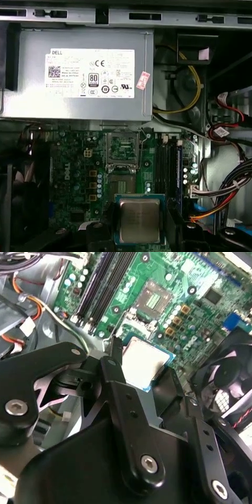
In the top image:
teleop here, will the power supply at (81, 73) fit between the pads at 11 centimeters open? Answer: yep
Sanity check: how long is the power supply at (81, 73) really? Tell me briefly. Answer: around 11.5 centimeters
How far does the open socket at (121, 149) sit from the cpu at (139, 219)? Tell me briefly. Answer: Around 17.3 centimeters.
